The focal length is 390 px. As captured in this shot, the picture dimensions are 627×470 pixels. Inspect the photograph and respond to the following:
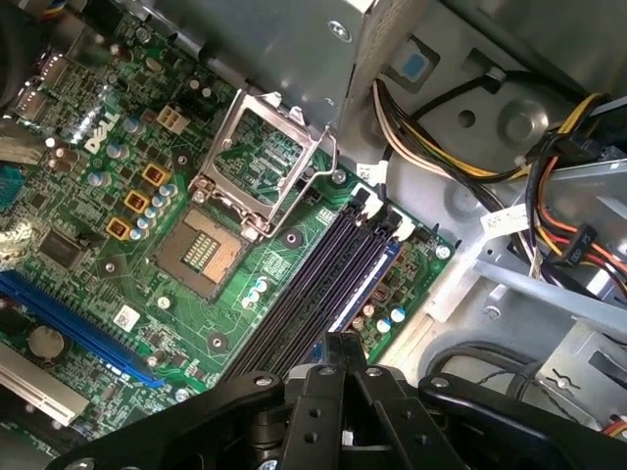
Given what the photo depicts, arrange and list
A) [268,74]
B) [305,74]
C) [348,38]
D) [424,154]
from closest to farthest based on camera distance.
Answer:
[348,38], [305,74], [268,74], [424,154]

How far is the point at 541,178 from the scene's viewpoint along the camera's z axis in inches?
6.90

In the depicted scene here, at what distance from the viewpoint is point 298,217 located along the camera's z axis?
21.8 cm

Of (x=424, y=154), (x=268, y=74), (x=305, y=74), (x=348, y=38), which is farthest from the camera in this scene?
(x=424, y=154)

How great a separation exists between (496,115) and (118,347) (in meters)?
0.256

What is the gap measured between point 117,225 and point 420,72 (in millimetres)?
191

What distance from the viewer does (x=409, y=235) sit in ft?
0.694

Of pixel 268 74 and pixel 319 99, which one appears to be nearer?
pixel 319 99

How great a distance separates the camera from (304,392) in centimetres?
10.1

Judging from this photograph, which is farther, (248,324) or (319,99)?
(248,324)

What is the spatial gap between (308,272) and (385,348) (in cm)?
6.9

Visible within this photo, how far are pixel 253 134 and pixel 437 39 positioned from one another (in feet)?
0.386

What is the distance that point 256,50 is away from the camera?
14.9cm

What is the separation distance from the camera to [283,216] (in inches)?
8.56

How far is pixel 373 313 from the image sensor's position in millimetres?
218

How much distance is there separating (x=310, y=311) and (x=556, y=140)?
14.4 centimetres

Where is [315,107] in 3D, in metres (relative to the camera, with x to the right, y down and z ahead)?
(0.001, -0.057, 0.165)

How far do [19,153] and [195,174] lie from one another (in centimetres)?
9.2

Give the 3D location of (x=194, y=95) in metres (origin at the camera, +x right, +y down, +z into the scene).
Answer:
(-0.066, -0.079, 0.212)

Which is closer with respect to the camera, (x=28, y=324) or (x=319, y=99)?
(x=319, y=99)

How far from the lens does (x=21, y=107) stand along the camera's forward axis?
0.207m

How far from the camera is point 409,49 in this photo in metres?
0.218

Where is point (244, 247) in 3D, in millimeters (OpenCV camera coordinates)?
(-39, 4, 217)
